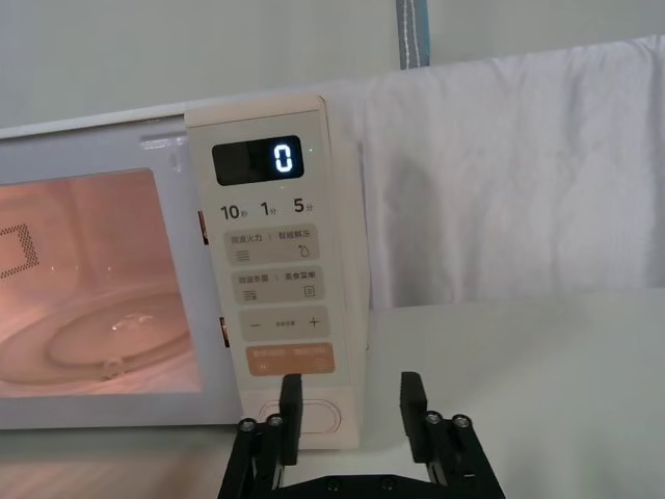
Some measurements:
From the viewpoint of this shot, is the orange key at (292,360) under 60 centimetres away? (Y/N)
Y
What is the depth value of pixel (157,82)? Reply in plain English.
The depth of pixel (157,82) is 74.2 centimetres.
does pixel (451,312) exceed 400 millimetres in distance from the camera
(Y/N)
Y
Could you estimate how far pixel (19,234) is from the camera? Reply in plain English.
Relative to the camera, pixel (19,234) sits at a depth of 49.8 centimetres.
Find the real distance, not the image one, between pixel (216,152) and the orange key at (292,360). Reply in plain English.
The direct distance between pixel (216,152) and the orange key at (292,360) works out to 14.0 centimetres.
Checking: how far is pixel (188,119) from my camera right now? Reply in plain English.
The distance from the camera to pixel (188,119) is 23.3 centimetres.
